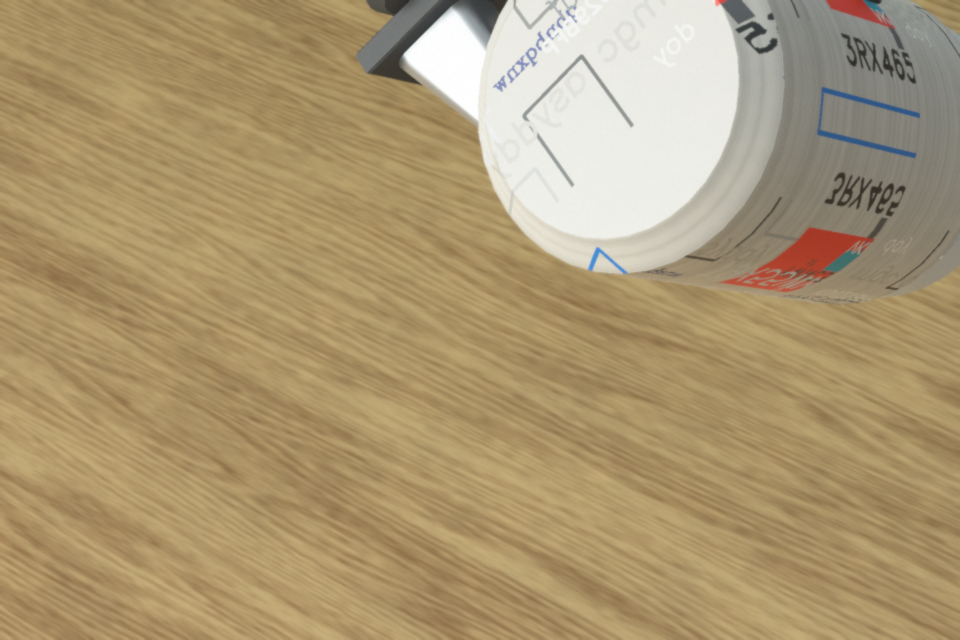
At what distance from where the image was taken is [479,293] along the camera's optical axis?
179.7 cm

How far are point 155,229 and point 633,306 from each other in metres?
0.357

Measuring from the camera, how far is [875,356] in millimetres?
1661

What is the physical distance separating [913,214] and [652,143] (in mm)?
72

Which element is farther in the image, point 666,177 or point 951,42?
point 951,42

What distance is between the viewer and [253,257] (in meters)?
1.885

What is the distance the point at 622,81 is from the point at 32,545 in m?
1.313

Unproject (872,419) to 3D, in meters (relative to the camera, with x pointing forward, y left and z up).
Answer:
(1.637, -0.216, -0.055)

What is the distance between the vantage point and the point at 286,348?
1.829 m

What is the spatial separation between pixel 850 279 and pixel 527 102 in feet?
0.270

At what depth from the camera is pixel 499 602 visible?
65.26 inches

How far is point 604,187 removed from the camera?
0.546 meters

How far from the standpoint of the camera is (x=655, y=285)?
175.0 centimetres

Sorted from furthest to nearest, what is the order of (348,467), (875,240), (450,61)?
(348,467), (450,61), (875,240)

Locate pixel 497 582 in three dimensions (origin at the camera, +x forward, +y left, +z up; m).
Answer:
(1.666, -0.010, -0.147)

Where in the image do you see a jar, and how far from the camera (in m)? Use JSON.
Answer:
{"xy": [730, 141], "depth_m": 0.533}

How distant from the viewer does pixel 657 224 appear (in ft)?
1.771

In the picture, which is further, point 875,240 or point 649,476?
point 649,476
